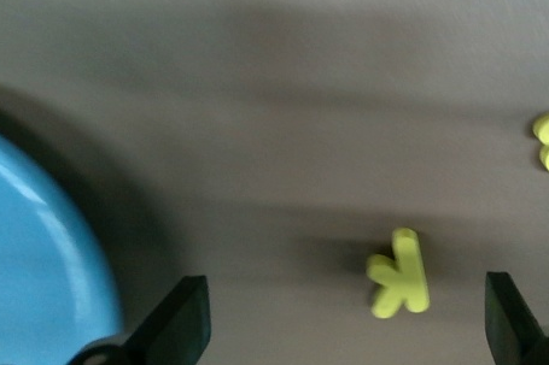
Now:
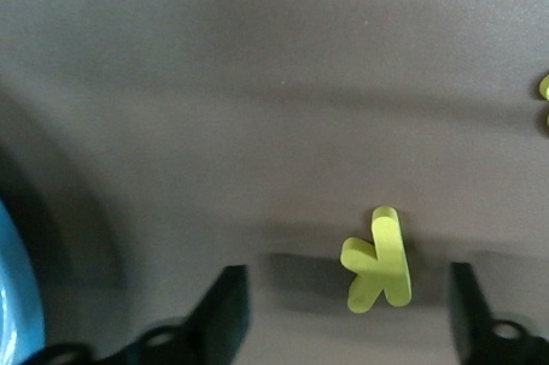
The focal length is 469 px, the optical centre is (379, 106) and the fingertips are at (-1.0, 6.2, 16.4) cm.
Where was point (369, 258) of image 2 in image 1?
[393, 272]
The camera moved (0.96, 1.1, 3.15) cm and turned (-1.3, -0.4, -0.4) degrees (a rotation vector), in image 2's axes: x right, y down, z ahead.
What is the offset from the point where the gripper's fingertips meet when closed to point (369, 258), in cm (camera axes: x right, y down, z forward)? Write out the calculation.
Match in image 1: (393, 272)
Lens distortion: small
Corrected for the turn = (393, 272) rotated by (1.3, 0.4, 0.4) degrees = (395, 260)
Shift in x = 395 − 369 = 26 px
Pixels from centre = 395 − 379 = 16 px
Depth = (focal length × move right − pixels from centre × move ahead) / shift = (469 × 0.96 − 16 × 3.15) / 26 = (450.24 − 50.4) / 26 = 399.84 / 26 = 15.4 cm
Right of the camera = (x − centre x) × depth / focal length = (369 − 379) × 15.4 / 469 = -0.3 cm
Down from the camera = (y − centre y) × depth / focal length = (258 − 106) × 15.4 / 469 = 5.0 cm
From the fingertips = (right, down, depth) − fingertips = (-0.3, 5.0, 15.4) − (-1.0, 6.2, 16.4) = (0.7, -1.2, -1.0) cm
Is that point where the fingertips would close? maybe
